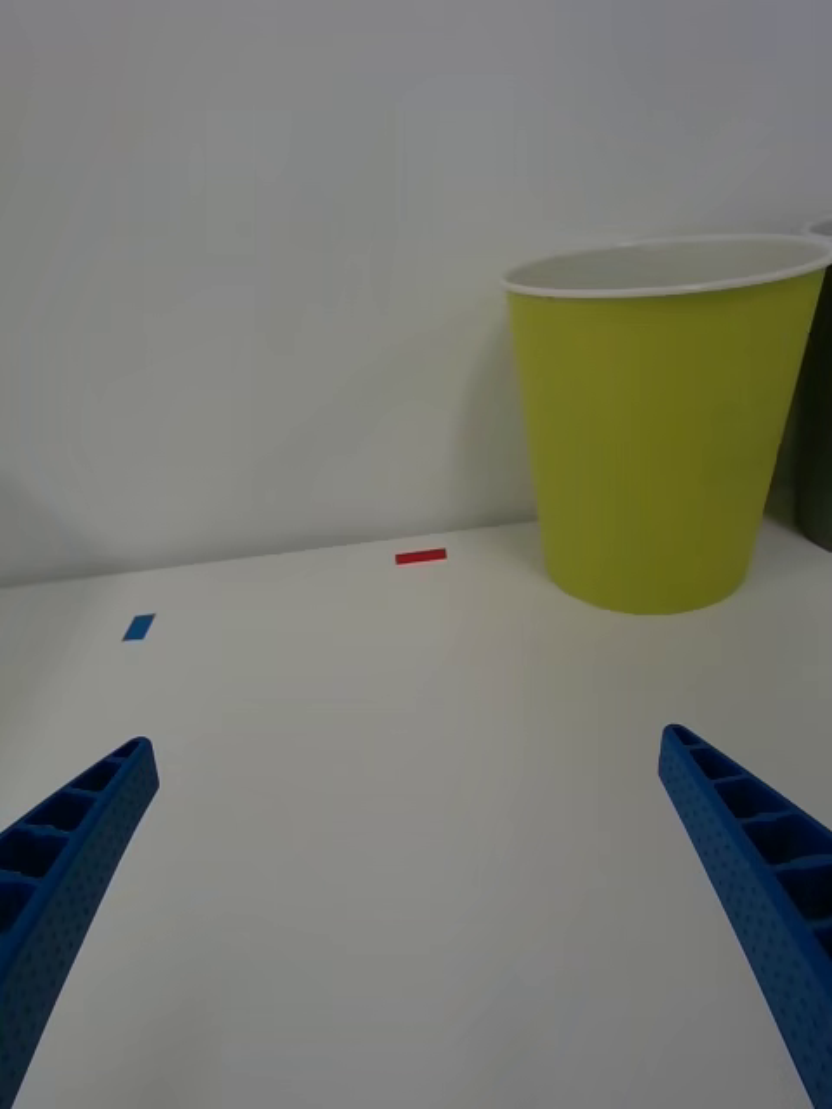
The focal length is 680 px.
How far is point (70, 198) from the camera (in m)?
0.511
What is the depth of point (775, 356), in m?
0.394
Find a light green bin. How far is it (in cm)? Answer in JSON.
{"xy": [654, 432], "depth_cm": 40.9}
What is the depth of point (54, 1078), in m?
0.265
